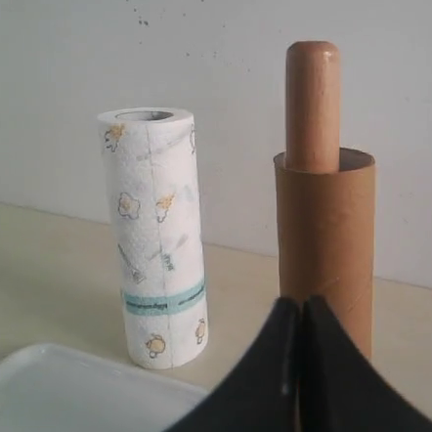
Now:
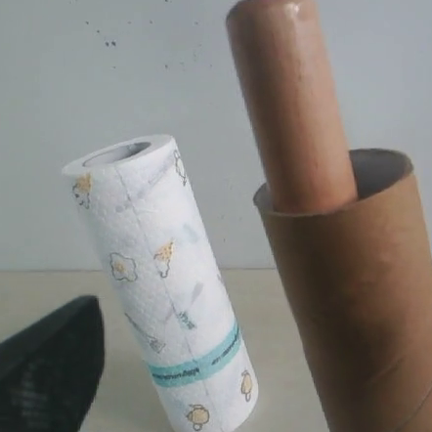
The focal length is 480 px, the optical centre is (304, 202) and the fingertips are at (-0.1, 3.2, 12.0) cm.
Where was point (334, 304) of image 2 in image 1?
[310, 231]
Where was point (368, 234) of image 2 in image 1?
[340, 192]
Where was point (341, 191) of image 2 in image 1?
[330, 164]
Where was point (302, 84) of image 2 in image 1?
[323, 97]
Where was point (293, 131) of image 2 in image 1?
[311, 122]
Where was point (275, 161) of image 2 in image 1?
[294, 138]
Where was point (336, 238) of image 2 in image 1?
[321, 190]
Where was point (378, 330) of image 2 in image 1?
[332, 256]
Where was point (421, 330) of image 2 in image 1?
[358, 263]
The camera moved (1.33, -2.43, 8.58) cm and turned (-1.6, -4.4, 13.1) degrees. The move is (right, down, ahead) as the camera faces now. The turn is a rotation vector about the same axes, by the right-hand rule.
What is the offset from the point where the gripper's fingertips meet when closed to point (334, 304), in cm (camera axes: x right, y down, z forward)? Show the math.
In image 1: (310, 231)
Lens distortion: small
Corrected for the turn = (310, 231) rotated by (1.6, 4.4, -13.1) degrees = (352, 211)
Disparity in y = 211 - 304 = -93 px
Pixels from centre = 211 - 202 = 9 px
Depth = (focal length * move down - pixels from centre * move ahead) / disparity = (480 * (-2.43) - 9 * 8.58) / (-93) = (-1166.4 - 77.22) / (-93) = -1243.62 / (-93) = 13.4 cm
Right of the camera = (x - centre x) * depth / focal length = (334 - 304) * 13.4 / 480 = 0.8 cm
Down from the camera = (y - centre y) * depth / focal length = (304 - 202) * 13.4 / 480 = 2.8 cm
Offset = (right, down, depth) - fingertips = (0.8, 2.8, 13.4) - (-0.1, 3.2, 12.0) = (0.9, -0.4, 1.4) cm
If I closed now, would that point be between the fingertips? maybe
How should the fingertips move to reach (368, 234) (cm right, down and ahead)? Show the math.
In image 1: (340, 192)
Lens distortion: small
Corrected for the turn = (340, 192) rotated by (1.6, 4.4, -13.1) degrees = (372, 166)
Disparity in y = 166 - 234 = -68 px
Pixels from centre = 166 - 202 = -36 px
Depth = (focal length * move down - pixels from centre * move ahead) / disparity = (480 * (-2.43) - (-36) * 8.58) / (-68) = (-1166.4 - (-308.88)) / (-68) = -857.52 / (-68) = 12.6 cm
Right of the camera = (x - centre x) * depth / focal length = (368 - 304) * 12.6 / 480 = 1.7 cm
Down from the camera = (y - centre y) * depth / focal length = (234 - 202) * 12.6 / 480 = 0.8 cm
Offset = (right, down, depth) - fingertips = (1.7, 0.8, 12.6) - (-0.1, 3.2, 12.0) = (1.8, -2.4, 0.6) cm
If I closed now, would that point be between the fingertips? no
